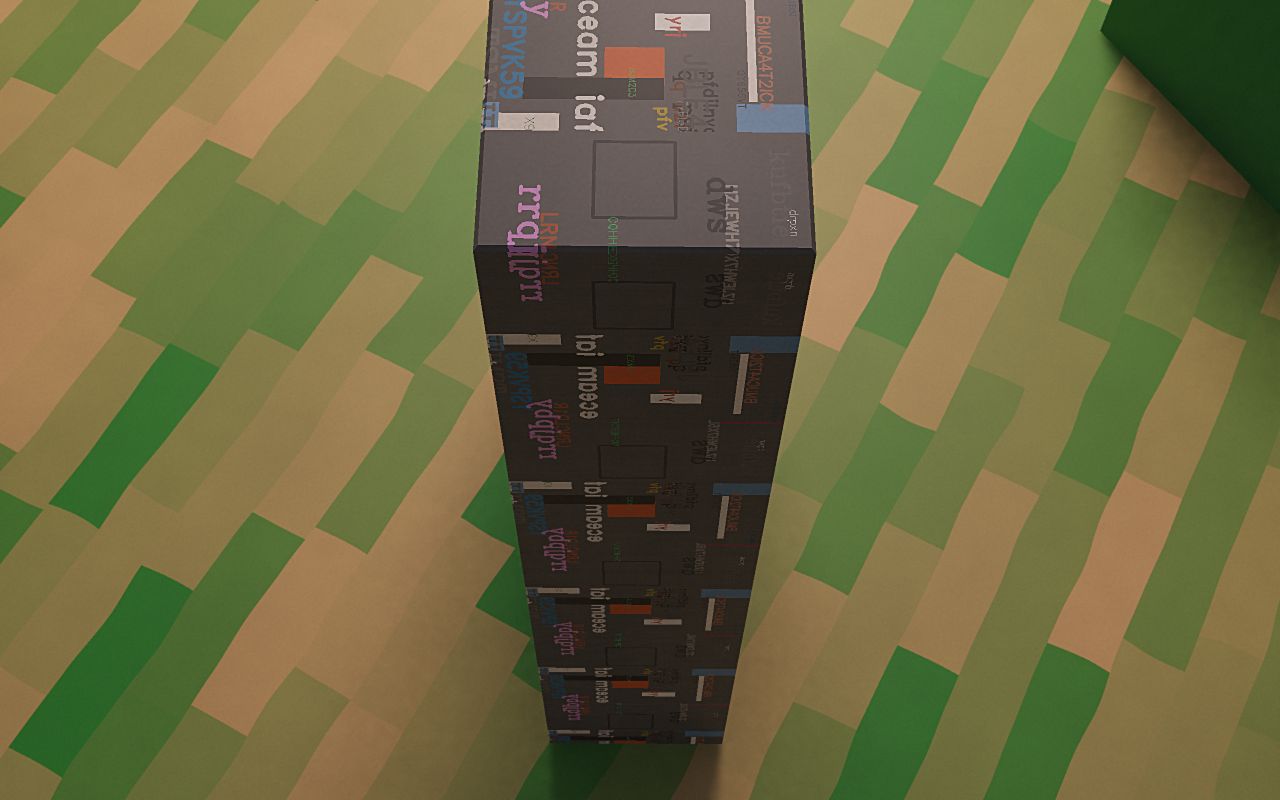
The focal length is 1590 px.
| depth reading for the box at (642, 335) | 0.279m |
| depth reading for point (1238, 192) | 0.614m |
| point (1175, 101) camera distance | 0.631m |
